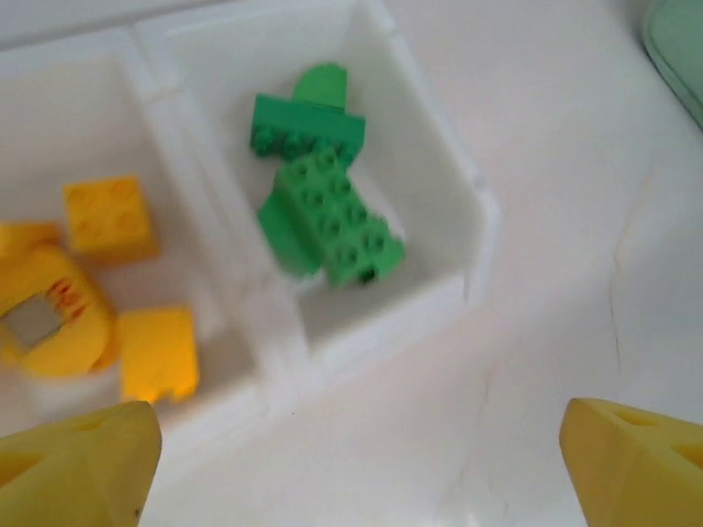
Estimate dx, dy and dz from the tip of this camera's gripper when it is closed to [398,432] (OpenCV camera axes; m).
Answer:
(0.025, 0.063, 0.155)

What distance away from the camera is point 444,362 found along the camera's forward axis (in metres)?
0.27

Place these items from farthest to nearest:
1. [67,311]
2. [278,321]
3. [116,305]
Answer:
1. [116,305]
2. [67,311]
3. [278,321]

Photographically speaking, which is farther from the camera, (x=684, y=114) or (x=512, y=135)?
(x=684, y=114)

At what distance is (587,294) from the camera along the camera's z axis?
30.6cm

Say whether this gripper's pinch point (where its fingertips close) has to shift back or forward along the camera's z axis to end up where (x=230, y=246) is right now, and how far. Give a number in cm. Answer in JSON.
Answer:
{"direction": "forward", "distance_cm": 7.8}

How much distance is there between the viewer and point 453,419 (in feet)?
0.85

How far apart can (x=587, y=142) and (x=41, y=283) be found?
1.229ft

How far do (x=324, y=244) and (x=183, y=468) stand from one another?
13.4 cm

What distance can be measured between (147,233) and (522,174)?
255mm

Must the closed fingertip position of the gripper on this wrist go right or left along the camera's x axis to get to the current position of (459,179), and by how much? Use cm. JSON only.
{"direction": "right", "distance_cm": 5.1}

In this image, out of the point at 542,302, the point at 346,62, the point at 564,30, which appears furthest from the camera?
the point at 564,30

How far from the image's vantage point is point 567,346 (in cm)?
29.1

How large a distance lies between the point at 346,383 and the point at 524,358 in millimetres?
120

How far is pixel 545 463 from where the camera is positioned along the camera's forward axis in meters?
0.27

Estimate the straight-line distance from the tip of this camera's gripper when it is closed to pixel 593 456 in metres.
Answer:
0.05

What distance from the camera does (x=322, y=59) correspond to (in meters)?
0.25

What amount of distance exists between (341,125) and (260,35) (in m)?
0.06

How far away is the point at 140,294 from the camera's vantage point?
0.751ft

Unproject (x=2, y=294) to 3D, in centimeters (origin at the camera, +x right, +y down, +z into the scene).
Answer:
(-15.1, 1.4, 18.4)

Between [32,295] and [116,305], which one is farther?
[116,305]

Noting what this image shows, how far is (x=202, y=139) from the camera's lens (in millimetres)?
179

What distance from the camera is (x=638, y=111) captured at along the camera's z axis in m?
0.37

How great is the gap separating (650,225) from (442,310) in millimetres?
220

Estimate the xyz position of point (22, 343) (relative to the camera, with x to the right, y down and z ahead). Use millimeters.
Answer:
(-141, 34, 182)

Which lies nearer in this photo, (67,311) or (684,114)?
(67,311)

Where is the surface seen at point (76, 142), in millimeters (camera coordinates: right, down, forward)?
(-137, -60, 213)
